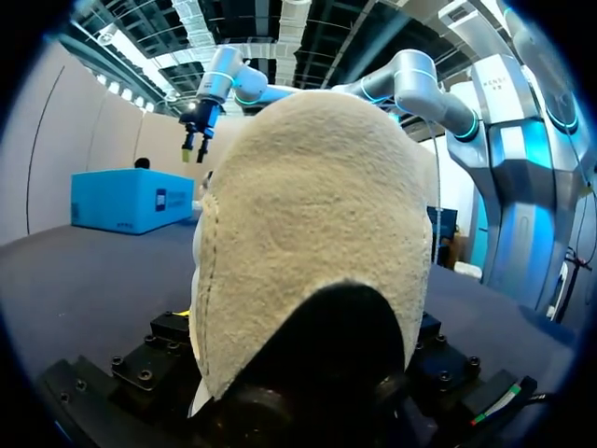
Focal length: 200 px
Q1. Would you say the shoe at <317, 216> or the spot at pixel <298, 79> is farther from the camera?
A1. the spot at pixel <298, 79>

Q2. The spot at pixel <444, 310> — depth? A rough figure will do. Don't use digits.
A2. six inches

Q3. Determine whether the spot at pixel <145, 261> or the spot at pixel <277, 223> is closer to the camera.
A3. the spot at pixel <277, 223>

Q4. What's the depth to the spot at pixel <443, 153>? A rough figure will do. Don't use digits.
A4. ninety-nine inches

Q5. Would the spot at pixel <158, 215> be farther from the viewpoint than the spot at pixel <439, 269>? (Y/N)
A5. Y

